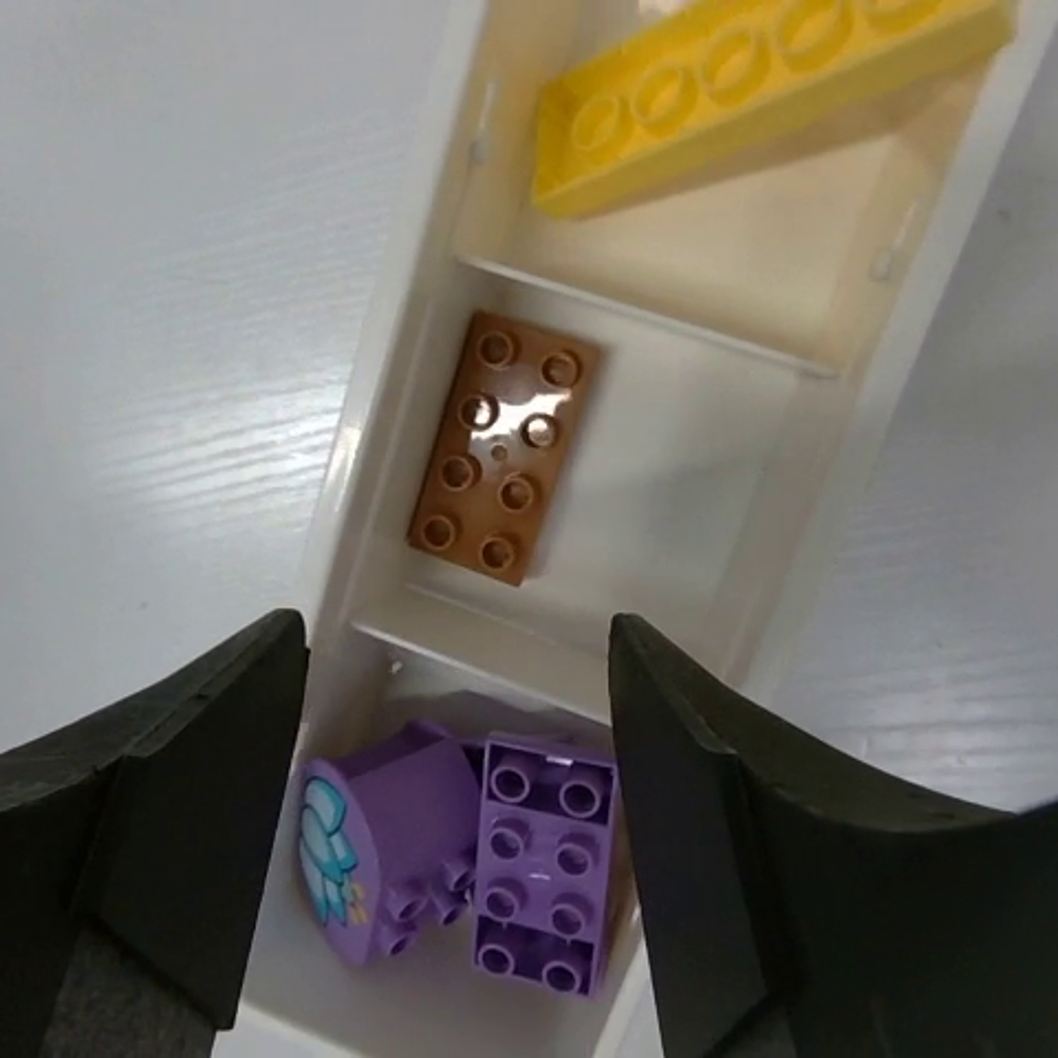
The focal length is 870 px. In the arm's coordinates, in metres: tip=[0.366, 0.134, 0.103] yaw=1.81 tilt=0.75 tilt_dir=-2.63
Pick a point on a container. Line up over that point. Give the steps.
Container: at (386, 444)
Going straight down, the gripper lands at: (538, 552)
Offset right in the picture ~ -0.027 m
Offset up in the picture ~ 0.030 m
Picture right, in the arm's axes = (cos(yaw), sin(yaw)) = (cos(1.81), sin(1.81)) = (-0.237, 0.972)
Picture up, in the arm's axes = (-sin(yaw), cos(yaw)) = (-0.972, -0.237)
Move = offset right * picture right + offset up * picture up = -0.027 * (-0.237, 0.972) + 0.030 * (-0.972, -0.237) = (-0.023, -0.033) m
Goal = tip + move = (0.366, 0.134) + (-0.023, -0.033) = (0.343, 0.101) m
Length of the move = sqrt((-0.023)**2 + (-0.033)**2) = 0.040 m
Already lined up (within 0.02 m)? 0.040 >= 0.02, so no
